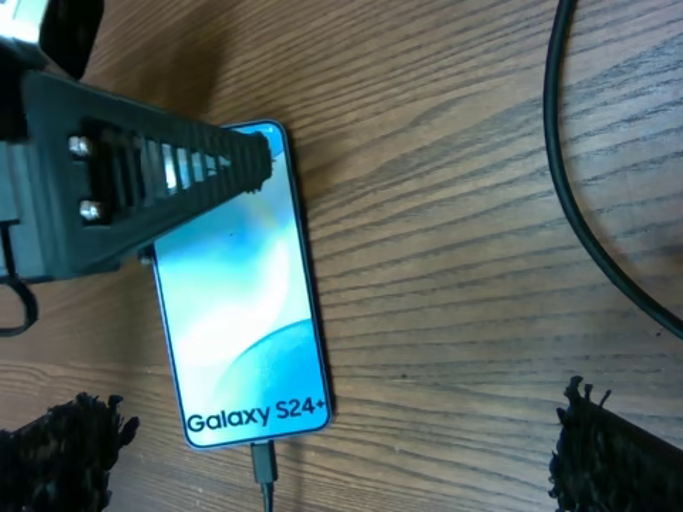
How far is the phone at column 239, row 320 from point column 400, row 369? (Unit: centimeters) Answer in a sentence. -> Point column 400, row 369 lies at a distance from the phone at column 239, row 320 of about 8.4 centimeters.
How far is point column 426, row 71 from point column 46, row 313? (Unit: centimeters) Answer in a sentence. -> Point column 46, row 313 lies at a distance from point column 426, row 71 of about 39.1 centimeters.
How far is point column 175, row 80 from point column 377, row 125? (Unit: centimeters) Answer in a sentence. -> Point column 377, row 125 lies at a distance from point column 175, row 80 of about 14.5 centimeters.
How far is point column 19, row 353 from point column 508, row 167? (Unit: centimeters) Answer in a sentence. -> Point column 508, row 167 lies at a distance from point column 19, row 353 of about 48.6 centimeters.
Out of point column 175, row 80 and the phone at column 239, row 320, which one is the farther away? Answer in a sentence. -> Out of point column 175, row 80 and the phone at column 239, row 320, the one further from the camera is point column 175, row 80.
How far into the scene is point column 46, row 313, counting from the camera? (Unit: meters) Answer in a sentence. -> The distance from the camera to point column 46, row 313 is 0.410 meters.
